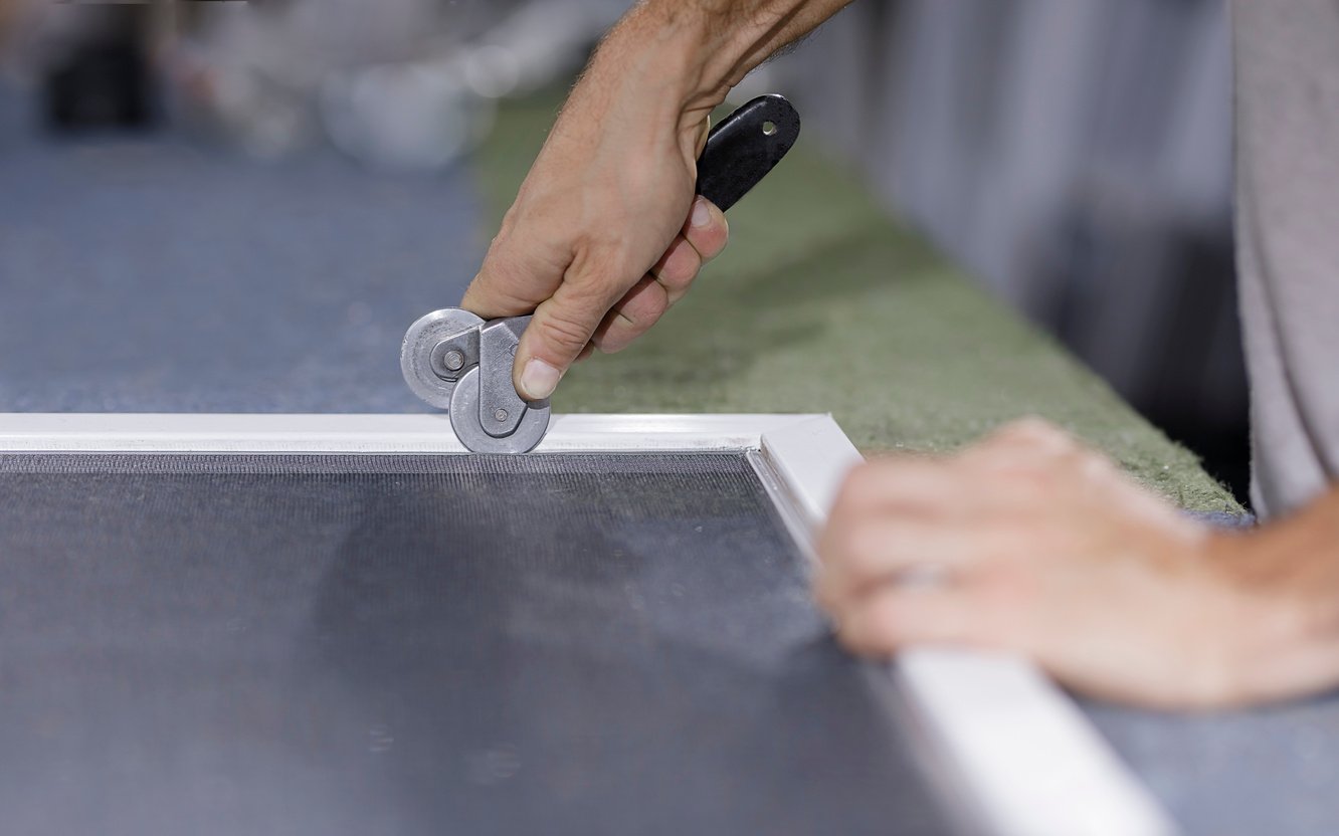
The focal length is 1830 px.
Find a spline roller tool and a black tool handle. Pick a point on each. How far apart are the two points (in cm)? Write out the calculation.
Spline roller tool: at (489, 347), depth: about 68.9 cm
Black tool handle: at (746, 149), depth: about 72.3 cm
Difference in the image plane: about 12.7 cm
Depth difference = 72.3 - 68.9 = 3.4 cm
Straight-line distance = sqrt(difference in the image plane^2 + depth difference^2) = sqrt(12.7^2 + 3.4^2) = 13.1 cm
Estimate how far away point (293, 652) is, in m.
0.529
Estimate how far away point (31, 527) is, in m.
0.594
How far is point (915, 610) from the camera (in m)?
0.509
